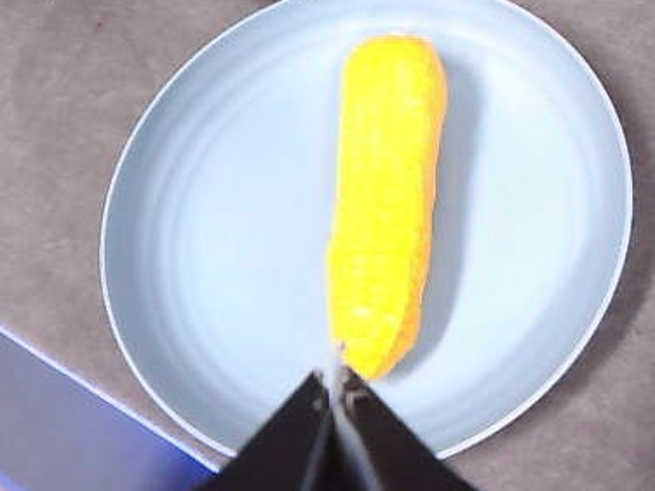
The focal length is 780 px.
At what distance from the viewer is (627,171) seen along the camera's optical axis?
0.863ft

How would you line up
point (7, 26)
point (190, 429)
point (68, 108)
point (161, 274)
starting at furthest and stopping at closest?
point (7, 26), point (68, 108), point (161, 274), point (190, 429)

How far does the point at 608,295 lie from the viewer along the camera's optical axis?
254 millimetres

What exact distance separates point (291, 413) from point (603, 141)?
205mm

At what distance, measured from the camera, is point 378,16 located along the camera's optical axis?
12.97 inches

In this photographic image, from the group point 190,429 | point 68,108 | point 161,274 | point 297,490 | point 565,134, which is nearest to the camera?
point 297,490

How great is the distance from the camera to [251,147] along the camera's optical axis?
334 millimetres

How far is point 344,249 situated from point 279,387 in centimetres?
5.9

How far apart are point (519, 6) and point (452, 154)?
0.076m

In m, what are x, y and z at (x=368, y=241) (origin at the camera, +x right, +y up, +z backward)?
(0.014, 0.001, -0.268)

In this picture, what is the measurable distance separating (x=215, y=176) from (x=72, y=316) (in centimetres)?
8.4

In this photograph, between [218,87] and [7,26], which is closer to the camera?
[218,87]

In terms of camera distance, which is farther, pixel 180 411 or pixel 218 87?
pixel 218 87

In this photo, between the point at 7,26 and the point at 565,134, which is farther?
the point at 7,26

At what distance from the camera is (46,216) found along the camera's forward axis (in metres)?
0.358

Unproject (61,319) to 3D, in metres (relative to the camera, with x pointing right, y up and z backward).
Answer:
(-0.112, -0.031, -0.334)

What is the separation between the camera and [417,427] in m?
0.269

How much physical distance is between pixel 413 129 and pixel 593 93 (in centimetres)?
6.6

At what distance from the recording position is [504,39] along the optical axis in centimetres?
30.8

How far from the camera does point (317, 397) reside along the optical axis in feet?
0.382

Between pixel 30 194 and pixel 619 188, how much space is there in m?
0.256

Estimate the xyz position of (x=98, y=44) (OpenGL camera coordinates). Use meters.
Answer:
(-0.113, 0.100, -0.390)

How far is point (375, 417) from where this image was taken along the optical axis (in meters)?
0.110
